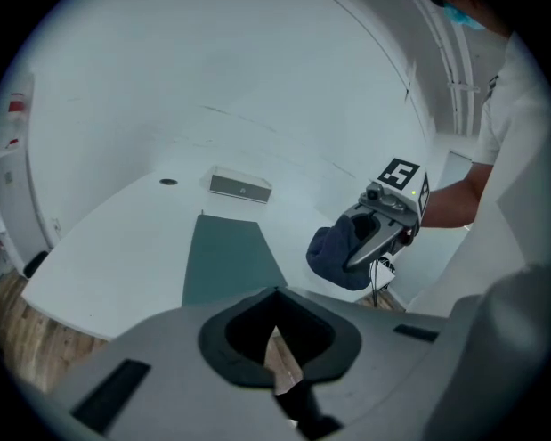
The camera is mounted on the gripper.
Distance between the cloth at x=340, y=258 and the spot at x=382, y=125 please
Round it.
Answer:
About 47 inches.
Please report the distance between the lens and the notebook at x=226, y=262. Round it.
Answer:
About 8 inches.
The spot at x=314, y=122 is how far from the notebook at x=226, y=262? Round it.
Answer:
About 29 inches.
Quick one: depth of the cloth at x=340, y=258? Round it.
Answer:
About 6 inches.
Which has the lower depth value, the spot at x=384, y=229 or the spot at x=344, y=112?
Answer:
The spot at x=384, y=229.
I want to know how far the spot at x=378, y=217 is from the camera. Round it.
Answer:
About 7 inches.
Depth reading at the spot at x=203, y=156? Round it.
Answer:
About 20 inches.
